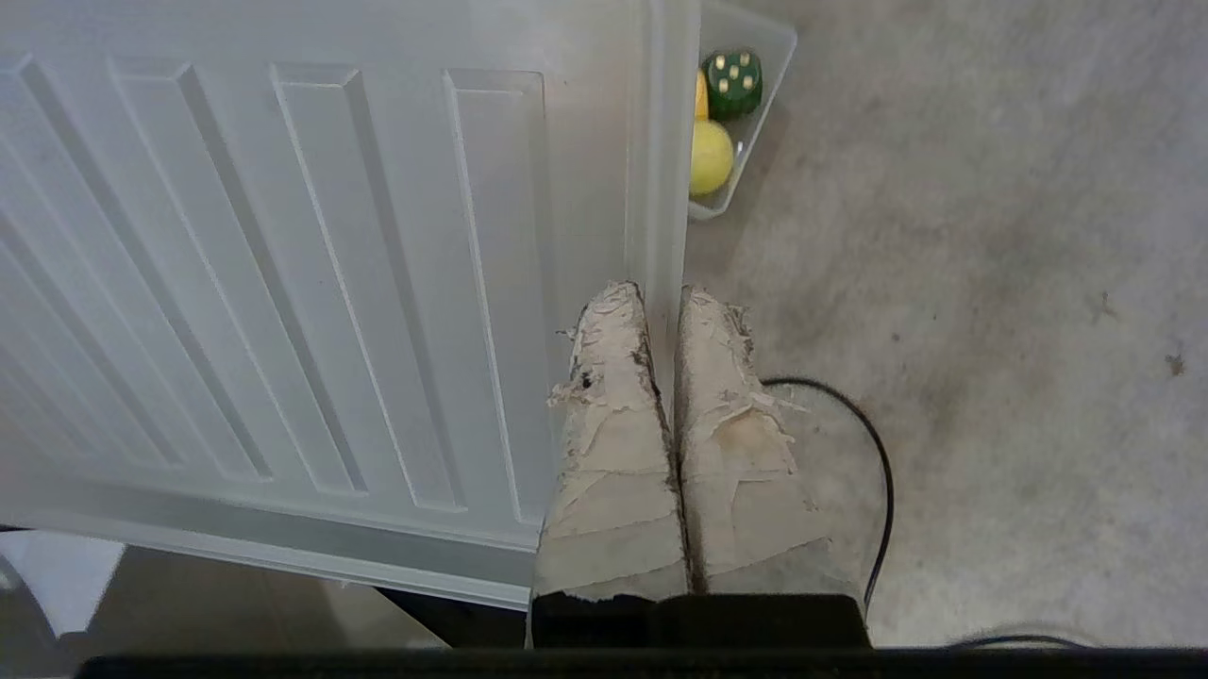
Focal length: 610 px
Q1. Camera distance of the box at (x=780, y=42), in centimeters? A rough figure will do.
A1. 52 cm

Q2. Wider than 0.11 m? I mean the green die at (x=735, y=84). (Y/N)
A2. N

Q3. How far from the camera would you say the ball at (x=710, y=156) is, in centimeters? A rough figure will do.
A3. 53 cm

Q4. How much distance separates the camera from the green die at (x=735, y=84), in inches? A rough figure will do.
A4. 21 in

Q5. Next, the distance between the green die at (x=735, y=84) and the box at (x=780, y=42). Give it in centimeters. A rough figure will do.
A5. 5 cm

